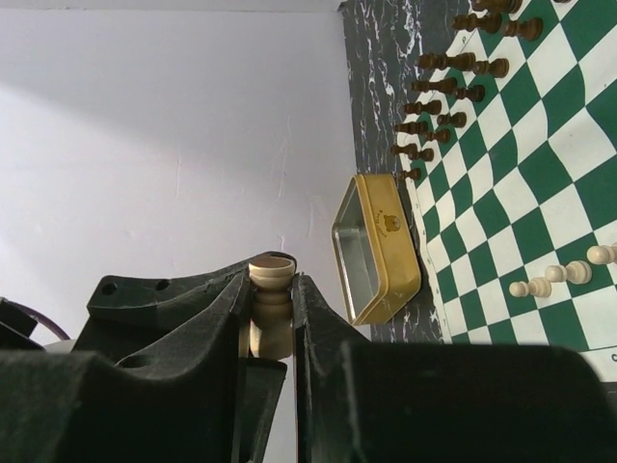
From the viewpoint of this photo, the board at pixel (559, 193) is 31 cm away.
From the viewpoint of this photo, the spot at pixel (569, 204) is 30 cm away.
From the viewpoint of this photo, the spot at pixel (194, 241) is 75 cm away.
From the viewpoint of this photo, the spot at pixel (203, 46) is 79 cm away.
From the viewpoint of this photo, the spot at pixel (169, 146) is 76 cm away.
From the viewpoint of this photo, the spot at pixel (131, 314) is 21 cm away.
